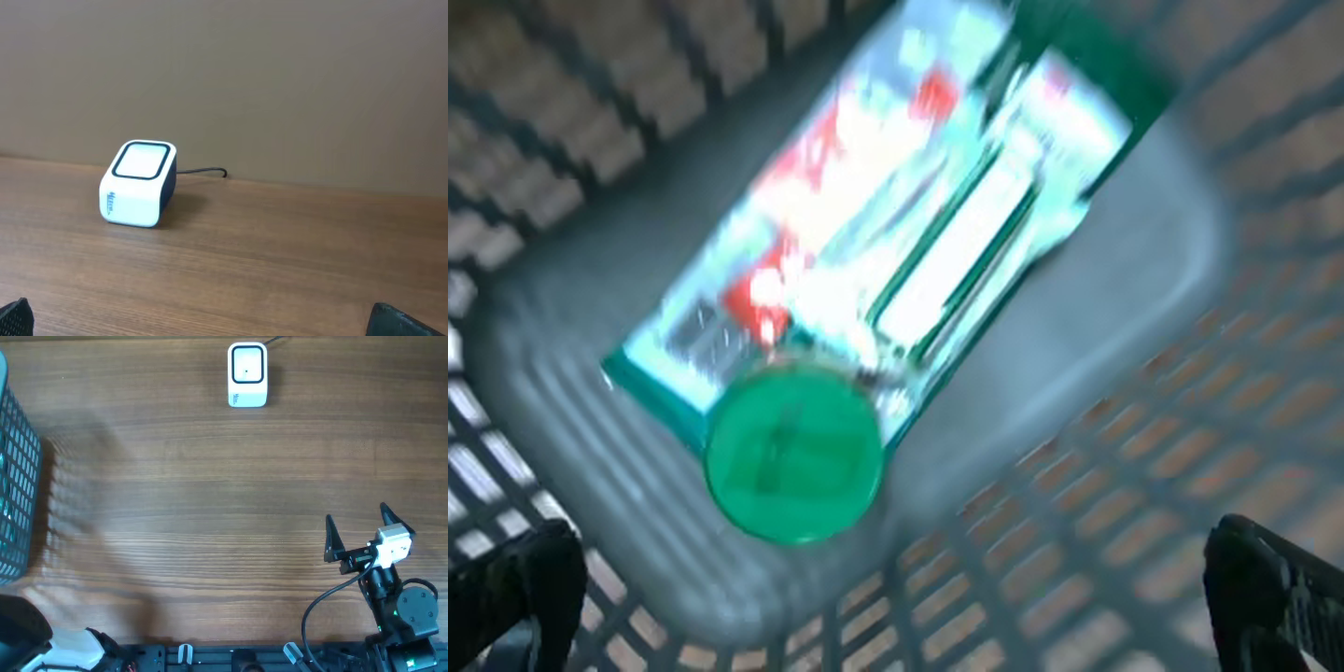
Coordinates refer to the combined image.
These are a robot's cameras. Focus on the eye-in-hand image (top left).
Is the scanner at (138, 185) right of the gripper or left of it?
left

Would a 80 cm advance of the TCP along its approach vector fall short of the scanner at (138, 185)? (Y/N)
N.

